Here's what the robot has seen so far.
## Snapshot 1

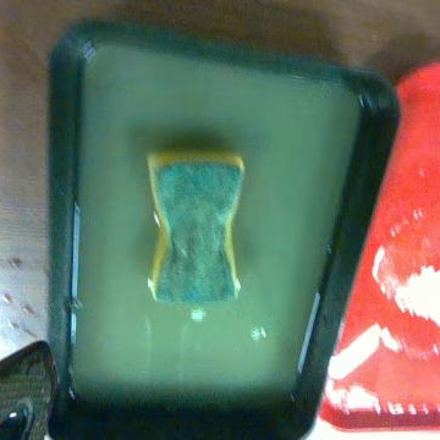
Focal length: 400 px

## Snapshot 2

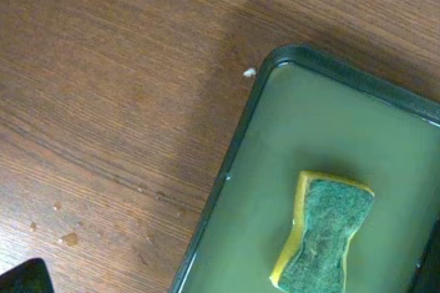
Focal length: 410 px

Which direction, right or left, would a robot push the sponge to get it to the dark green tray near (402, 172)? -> right
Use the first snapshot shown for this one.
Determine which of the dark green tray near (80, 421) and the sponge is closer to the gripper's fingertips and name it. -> sponge
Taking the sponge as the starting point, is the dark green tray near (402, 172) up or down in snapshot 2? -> up
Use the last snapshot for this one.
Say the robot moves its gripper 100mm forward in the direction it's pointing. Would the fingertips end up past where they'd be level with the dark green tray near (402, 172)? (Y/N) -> N
